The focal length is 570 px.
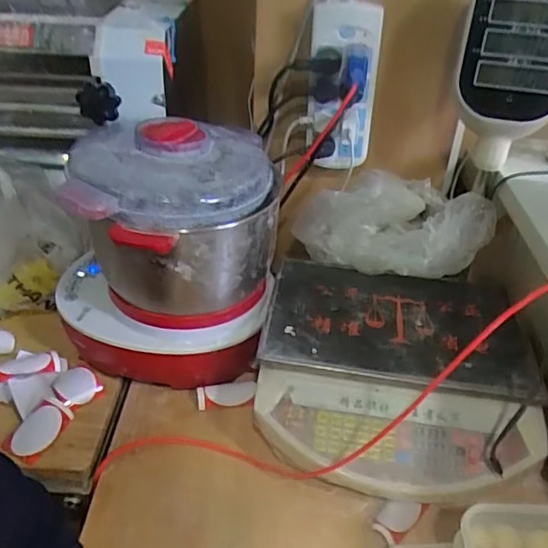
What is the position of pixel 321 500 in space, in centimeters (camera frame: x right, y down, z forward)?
(5.5, 26.0, 65.9)

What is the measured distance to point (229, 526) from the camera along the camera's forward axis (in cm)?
62.7

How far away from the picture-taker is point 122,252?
2.144ft

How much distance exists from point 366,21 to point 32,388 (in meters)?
0.64

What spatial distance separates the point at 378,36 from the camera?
0.76 meters

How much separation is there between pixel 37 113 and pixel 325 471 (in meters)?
0.60

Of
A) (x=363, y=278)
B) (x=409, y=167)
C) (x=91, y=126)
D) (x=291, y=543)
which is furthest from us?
(x=409, y=167)

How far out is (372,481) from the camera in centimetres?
62.7

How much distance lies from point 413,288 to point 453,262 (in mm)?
71

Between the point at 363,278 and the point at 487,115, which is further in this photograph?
the point at 363,278

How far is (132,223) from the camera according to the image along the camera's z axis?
1.997 ft

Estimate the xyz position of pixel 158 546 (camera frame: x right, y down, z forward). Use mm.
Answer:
(-123, 289, 607)

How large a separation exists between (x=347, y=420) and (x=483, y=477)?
0.16 metres

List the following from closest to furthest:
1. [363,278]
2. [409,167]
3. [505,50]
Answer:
[505,50]
[363,278]
[409,167]

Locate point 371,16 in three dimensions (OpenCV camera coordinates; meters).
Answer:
(0.122, -0.323, 0.719)

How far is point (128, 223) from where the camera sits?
0.61 m

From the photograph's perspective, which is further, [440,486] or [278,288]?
[278,288]

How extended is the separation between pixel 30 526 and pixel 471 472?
45.9 cm

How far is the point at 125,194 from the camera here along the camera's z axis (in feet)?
1.97

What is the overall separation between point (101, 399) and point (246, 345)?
0.666 feet

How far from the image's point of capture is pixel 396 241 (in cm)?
79.9

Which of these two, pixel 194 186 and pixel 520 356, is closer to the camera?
pixel 194 186

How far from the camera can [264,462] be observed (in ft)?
2.29
